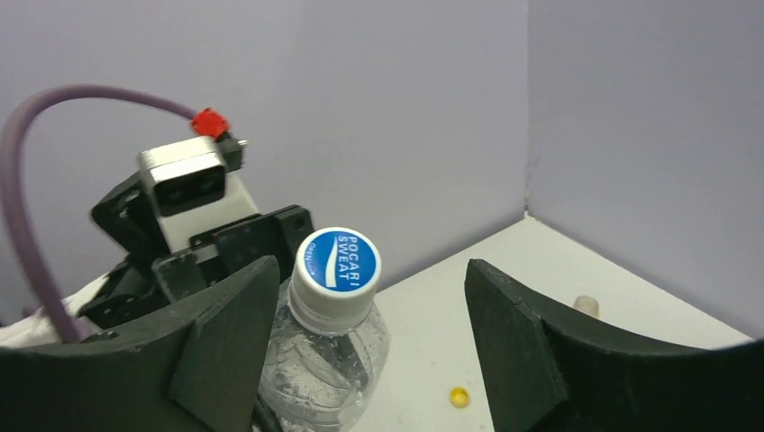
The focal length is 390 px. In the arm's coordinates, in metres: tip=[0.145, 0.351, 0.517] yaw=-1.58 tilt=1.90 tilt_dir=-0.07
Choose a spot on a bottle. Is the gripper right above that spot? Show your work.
Bottle: at (330, 337)
Going straight down, the gripper lands at: (371, 263)
Gap right in the picture ≈ -0.021 m
Gap up in the picture ≈ -0.010 m
Picture right, in the arm's axes = (cos(yaw), sin(yaw)) = (cos(-1.58), sin(-1.58)) = (-0.009, -1.000)
Picture up, in the arm's axes = (-sin(yaw), cos(yaw)) = (1.000, -0.009)
Move = gap right · picture right + gap up · picture up = -0.021 · (-0.009, -1.000) + (-0.010) · (1.000, -0.009) = (-0.010, 0.021) m
New position = tip + move = (0.145, 0.351) + (-0.010, 0.021) = (0.135, 0.372) m
Length of the move = √((-0.010)² + 0.021²) = 0.023 m
Lined up (within 0.02 m)? 0.023 ≥ 0.02, so no
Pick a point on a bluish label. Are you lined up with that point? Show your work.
Bluish label: at (341, 260)
Going straight down, the gripper lands at: (371, 263)
Gap right in the picture ≈ -0.008 m
Gap up in the picture ≈ -0.013 m
Picture right, in the arm's axes = (cos(yaw), sin(yaw)) = (cos(-1.58), sin(-1.58)) = (-0.009, -1.000)
Picture up, in the arm's axes = (-sin(yaw), cos(yaw)) = (1.000, -0.009)
Move = gap right · picture right + gap up · picture up = -0.008 · (-0.009, -1.000) + (-0.013) · (1.000, -0.009) = (-0.013, 0.008) m
New position = tip + move = (0.145, 0.351) + (-0.013, 0.008) = (0.132, 0.359) m
Length of the move = √((-0.013)² + 0.008²) = 0.015 m
Lined up (within 0.02 m)? 0.015 < 0.02, so yes
